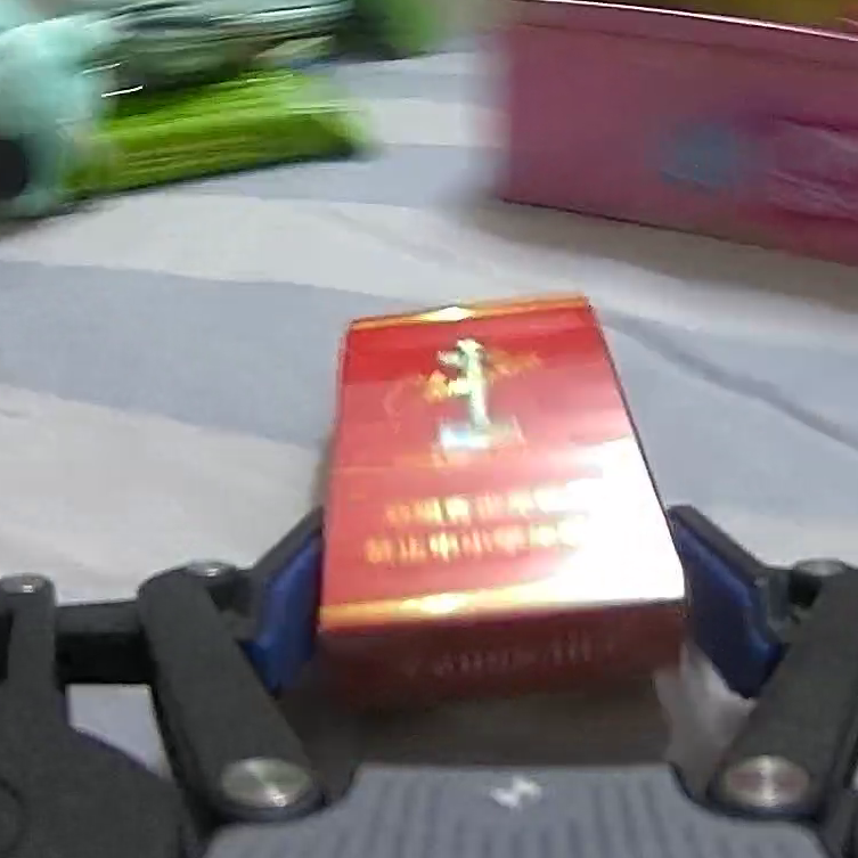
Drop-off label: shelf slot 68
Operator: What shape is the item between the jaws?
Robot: It is a flat rectangular box.
Operator: What gripper opening do I need for the red cigarette pack at column 495, row 484?
Robot: 4.8 cm.
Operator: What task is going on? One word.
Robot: Grasping
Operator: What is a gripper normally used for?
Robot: Grabbing and holding things
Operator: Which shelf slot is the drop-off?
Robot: Slot 68
